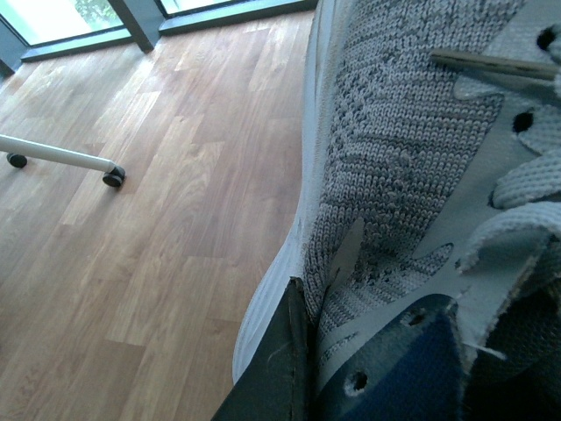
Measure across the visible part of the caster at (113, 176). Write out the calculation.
Physical size ≈ 6.2 cm
Opposite edges: (109, 186), (119, 166)
Apparent size = sqrt((119 - 109)^2 + (186 - 166)^2) = 22 px
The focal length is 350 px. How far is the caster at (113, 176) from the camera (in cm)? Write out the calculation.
Depth = focal length * physical size / apparent size = 350 * 6.2 / 22 = 98.6 cm
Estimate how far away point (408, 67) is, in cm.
7.8
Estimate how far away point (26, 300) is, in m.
0.856
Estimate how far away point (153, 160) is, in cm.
97.6
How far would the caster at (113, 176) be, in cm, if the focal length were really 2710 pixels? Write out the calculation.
Depth = focal length * physical size / apparent size = 2710 * 6.2 / 22 = 763.7 cm
